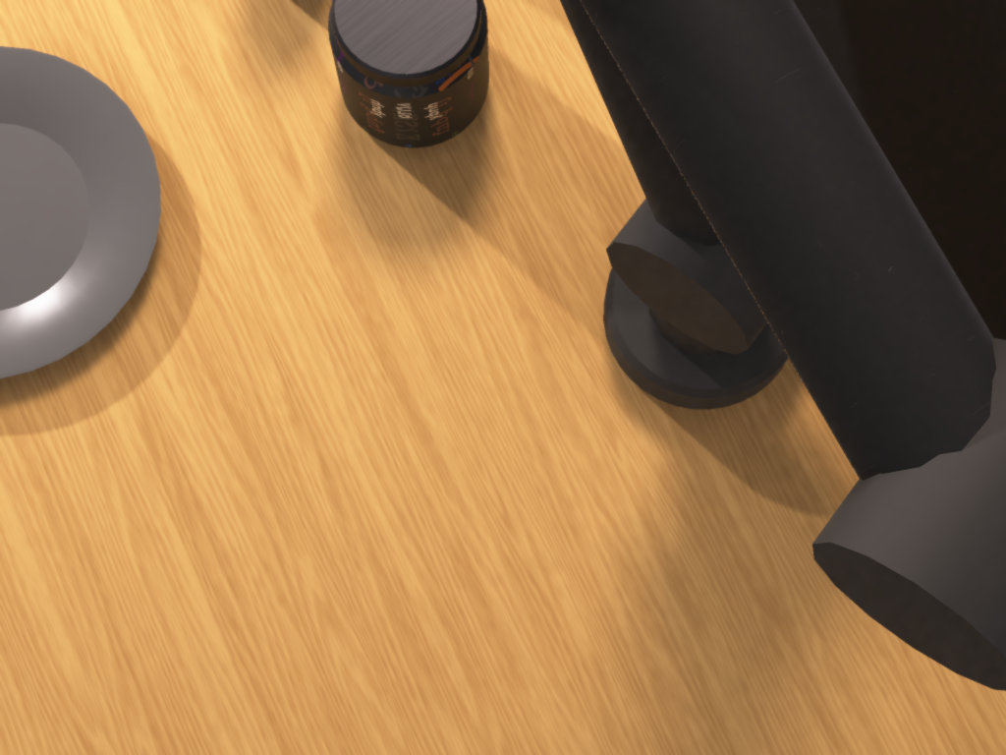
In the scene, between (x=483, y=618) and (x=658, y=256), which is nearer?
(x=658, y=256)

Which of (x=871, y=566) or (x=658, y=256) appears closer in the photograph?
(x=871, y=566)

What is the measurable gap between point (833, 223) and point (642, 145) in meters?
0.190

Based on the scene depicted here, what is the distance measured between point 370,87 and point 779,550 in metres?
0.343

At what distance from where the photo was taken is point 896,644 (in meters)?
1.016

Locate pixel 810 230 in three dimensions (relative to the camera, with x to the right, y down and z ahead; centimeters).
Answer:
(10.5, -5.0, 62.8)

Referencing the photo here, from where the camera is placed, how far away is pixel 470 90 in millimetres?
1044

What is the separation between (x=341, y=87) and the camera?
106.5 centimetres

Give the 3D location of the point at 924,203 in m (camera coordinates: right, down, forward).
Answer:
(0.380, -0.157, 1.657)

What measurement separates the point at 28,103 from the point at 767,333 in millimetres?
454

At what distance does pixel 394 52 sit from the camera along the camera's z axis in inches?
39.31

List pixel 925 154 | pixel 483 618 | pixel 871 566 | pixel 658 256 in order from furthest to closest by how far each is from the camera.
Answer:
pixel 925 154, pixel 483 618, pixel 658 256, pixel 871 566

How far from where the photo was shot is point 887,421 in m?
0.626

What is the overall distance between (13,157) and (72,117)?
0.042m

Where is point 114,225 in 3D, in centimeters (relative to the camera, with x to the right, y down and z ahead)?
(-22.6, -8.8, 106.9)

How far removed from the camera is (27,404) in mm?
1053

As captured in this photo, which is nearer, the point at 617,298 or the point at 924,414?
the point at 924,414

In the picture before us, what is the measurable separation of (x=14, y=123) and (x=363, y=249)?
0.729 feet

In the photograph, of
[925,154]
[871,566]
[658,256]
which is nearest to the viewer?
[871,566]

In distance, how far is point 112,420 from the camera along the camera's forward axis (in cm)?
105.1

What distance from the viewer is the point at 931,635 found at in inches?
25.42

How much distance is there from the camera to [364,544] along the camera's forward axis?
3.386 ft

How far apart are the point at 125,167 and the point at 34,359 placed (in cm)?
12.5
